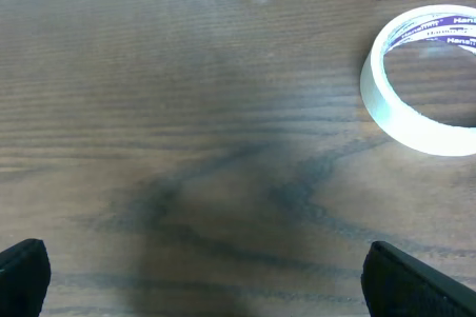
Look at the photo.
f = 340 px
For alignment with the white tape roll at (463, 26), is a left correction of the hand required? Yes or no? No
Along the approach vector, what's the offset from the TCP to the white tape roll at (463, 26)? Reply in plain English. Ignoring sideways offset, the white tape roll at (463, 26) is ahead of the fingertips along the gripper's pointing direction by 5.7 inches.
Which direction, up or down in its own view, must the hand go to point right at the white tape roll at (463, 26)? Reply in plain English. To be aimed dead at the white tape roll at (463, 26), I should move in my camera view up.
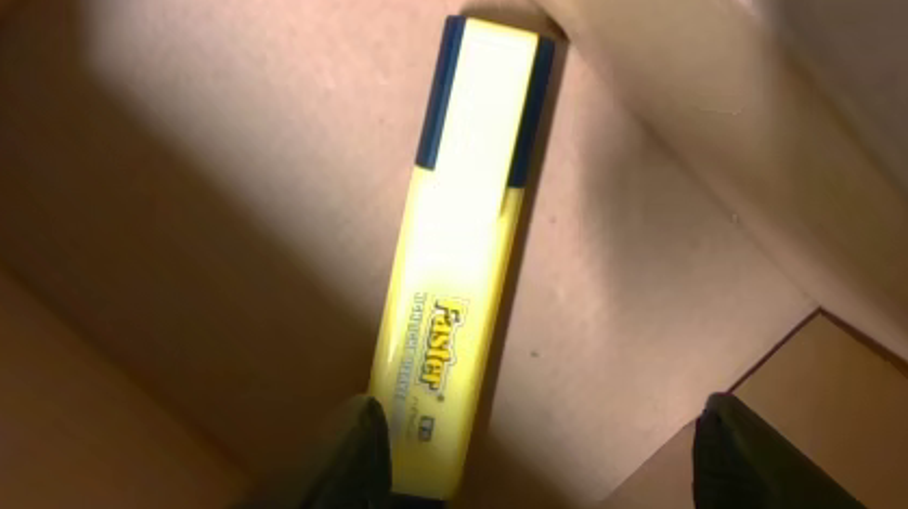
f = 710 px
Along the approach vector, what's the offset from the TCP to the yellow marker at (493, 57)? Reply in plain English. Ignoring sideways offset, the yellow marker at (493, 57) is ahead of the fingertips along the gripper's pointing direction by 2.8 inches.
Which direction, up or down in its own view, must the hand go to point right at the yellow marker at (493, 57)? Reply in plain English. To be aimed dead at the yellow marker at (493, 57), I should move in my camera view up.
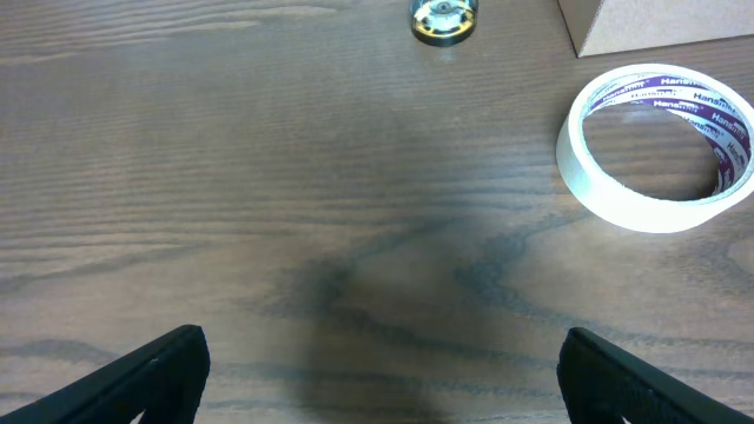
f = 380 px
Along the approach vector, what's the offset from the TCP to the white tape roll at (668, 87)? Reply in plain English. Ignoring sideways offset, the white tape roll at (668, 87) is ahead of the fingertips along the gripper's pointing direction by 5.8 inches.
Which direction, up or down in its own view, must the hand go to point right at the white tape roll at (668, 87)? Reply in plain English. To be aimed dead at the white tape roll at (668, 87), I should move in my camera view up.
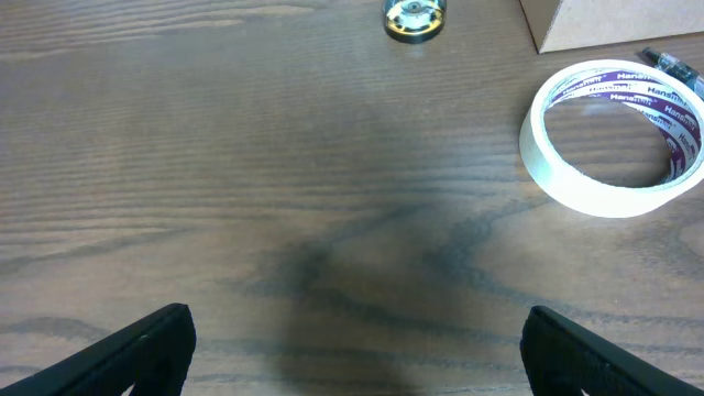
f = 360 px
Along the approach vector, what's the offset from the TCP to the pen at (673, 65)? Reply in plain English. Ignoring sideways offset, the pen at (673, 65) is ahead of the fingertips along the gripper's pointing direction by 6.4 inches.
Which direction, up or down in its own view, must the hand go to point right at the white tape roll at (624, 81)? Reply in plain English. To be aimed dead at the white tape roll at (624, 81), I should move in my camera view up.
